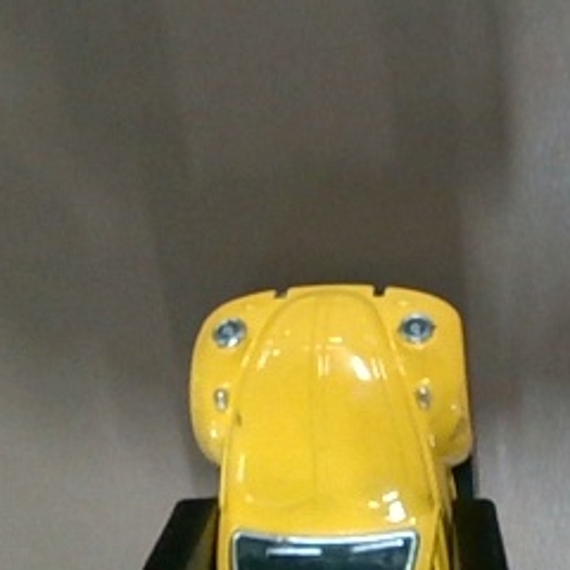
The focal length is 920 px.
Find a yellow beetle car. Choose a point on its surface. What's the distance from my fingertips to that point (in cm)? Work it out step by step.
Where the fingertips would meet: at (337, 542), depth: about 16.4 cm
Yellow beetle car: at (331, 412), depth: about 13.9 cm
Ahead = object depth - fingertip depth = 13.9 - 16.4 = -2.5 cm
Right of the fingertips: about 0.1 cm
Down from the fingertips: about -2.9 cm
Distance = sqrt(ahead^2 + right^2 + down^2) = sqrt((-2.5)^2 + 0.1^2 + (-2.9)^2) = 3.8 cm
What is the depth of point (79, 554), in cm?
18.1
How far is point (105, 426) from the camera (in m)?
0.17
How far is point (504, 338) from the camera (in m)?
0.16
